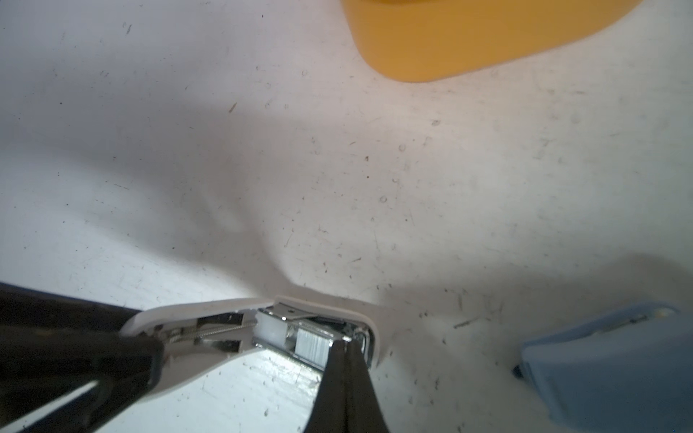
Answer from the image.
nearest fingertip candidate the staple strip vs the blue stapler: the staple strip
